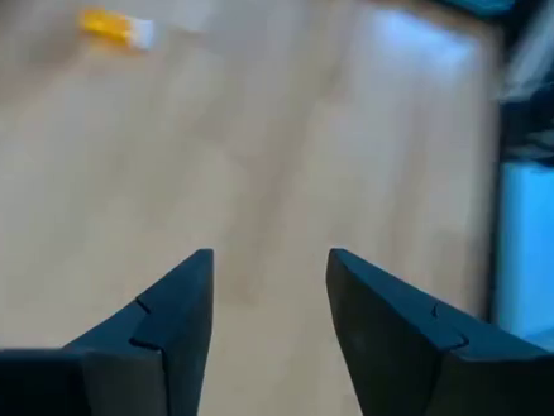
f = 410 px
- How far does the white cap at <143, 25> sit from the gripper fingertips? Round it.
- Estimated at 39 centimeters.
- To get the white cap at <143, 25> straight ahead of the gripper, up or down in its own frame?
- The gripper should go up.
